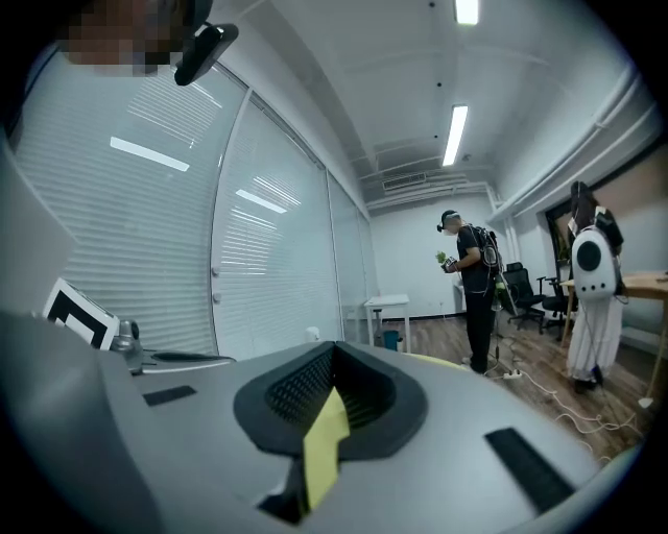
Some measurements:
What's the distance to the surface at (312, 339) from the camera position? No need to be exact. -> Approximately 22in.
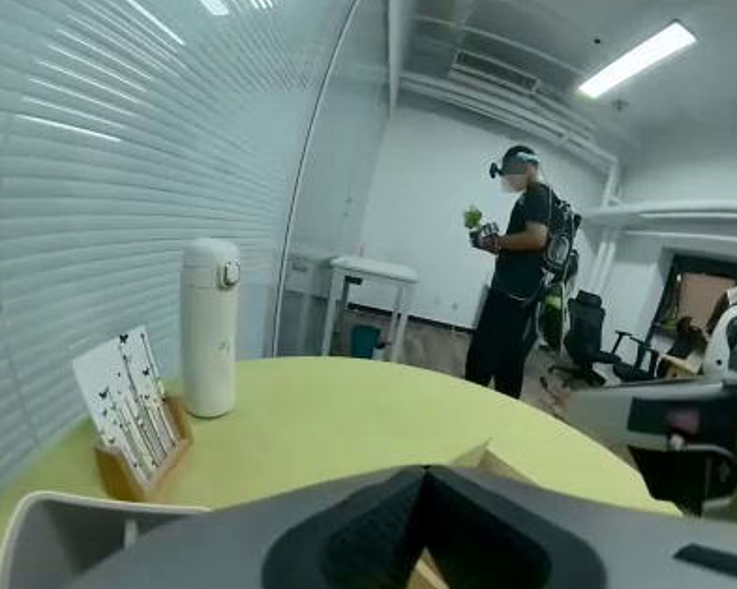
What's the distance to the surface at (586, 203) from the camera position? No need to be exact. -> Approximately 111in.
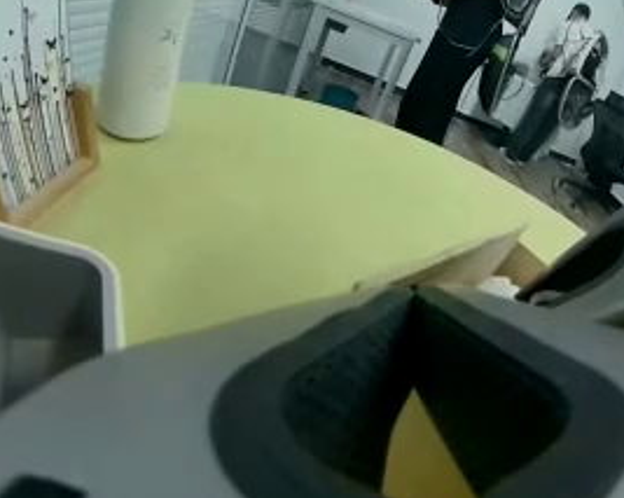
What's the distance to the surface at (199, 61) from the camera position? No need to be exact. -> Approximately 34in.
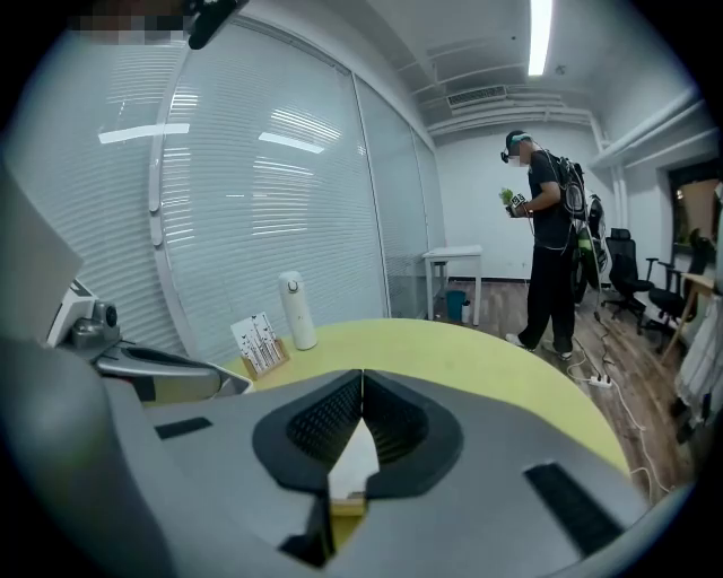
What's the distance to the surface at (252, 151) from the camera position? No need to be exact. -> Approximately 18in.
